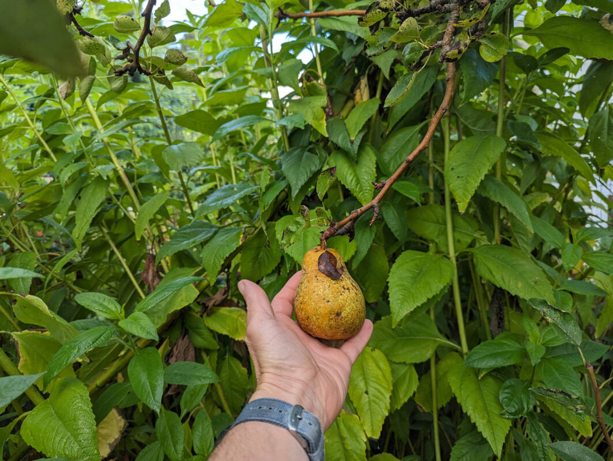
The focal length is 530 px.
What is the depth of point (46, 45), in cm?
18.5
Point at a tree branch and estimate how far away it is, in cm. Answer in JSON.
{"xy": [416, 152], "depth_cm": 46.6}
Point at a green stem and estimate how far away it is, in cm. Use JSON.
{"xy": [453, 246], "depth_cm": 64.8}
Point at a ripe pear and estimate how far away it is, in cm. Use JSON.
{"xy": [328, 297], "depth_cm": 51.7}
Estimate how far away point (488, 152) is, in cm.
58.6
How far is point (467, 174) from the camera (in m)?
0.58
